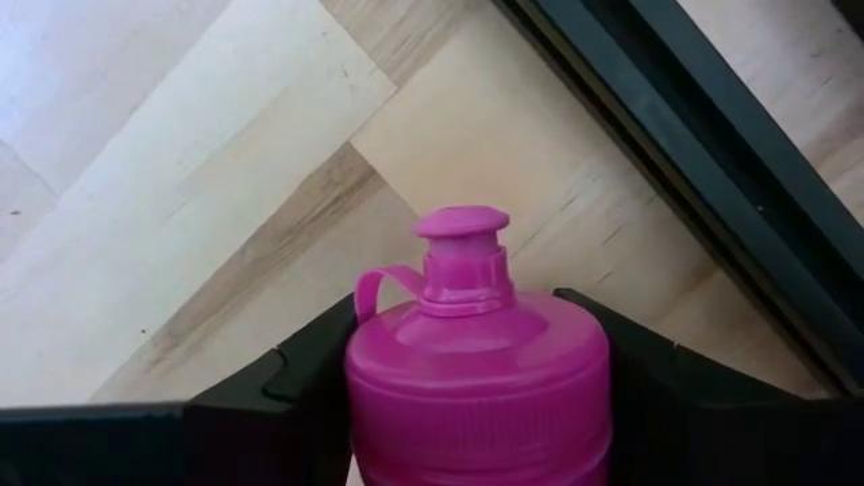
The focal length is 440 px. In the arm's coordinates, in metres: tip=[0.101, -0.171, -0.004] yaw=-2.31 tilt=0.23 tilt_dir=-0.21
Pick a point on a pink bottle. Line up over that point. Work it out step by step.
Pink bottle: pixel (475, 378)
Spot straight below the gripper: (472, 316)
Error right in the picture: about 0.002 m
Error up in the picture: about 0.006 m, after correcting for the viewing angle (in raw pixels, the point is below the landing spot)
Picture right, in the arm's axes = (cos(yaw), sin(yaw)) = (cos(-2.31), sin(-2.31)) = (-0.674, -0.739)
Picture up, in the arm's axes = (-sin(yaw), cos(yaw)) = (0.739, -0.674)
Move = error right * picture right + error up * picture up = 0.002 * (-0.674, -0.739) + 0.006 * (0.739, -0.674) = (0.003, -0.006) m
Target = tip + move = (0.101, -0.171) + (0.003, -0.006) = (0.104, -0.177) m
Length of the move = sqrt(0.003^2 + (-0.006)^2) = 0.007 m
Lined up to begin with (within 0.02 m)? 0.007 < 0.02, so yes
